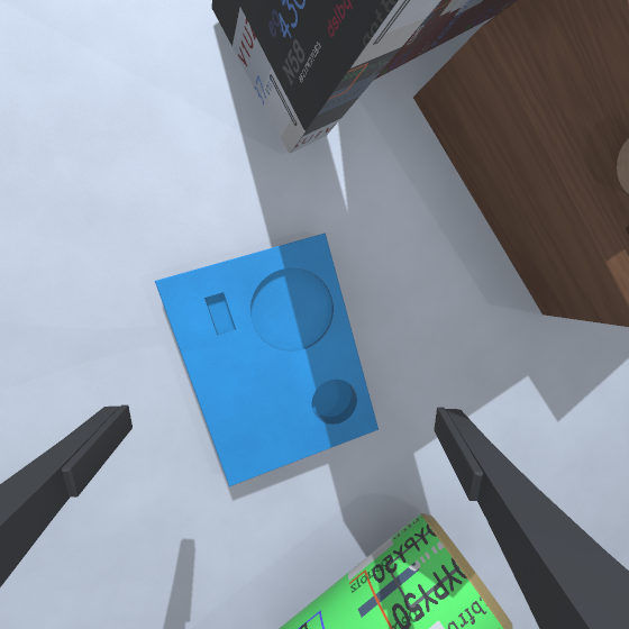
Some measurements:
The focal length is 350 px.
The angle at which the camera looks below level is 77°.
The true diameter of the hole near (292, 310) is 0.04 metres.
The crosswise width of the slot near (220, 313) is 0.01 metres.
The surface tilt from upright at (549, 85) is 90°.
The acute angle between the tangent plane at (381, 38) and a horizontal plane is 90°.
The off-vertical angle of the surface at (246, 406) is 90°.
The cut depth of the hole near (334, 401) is 0.01 metres.
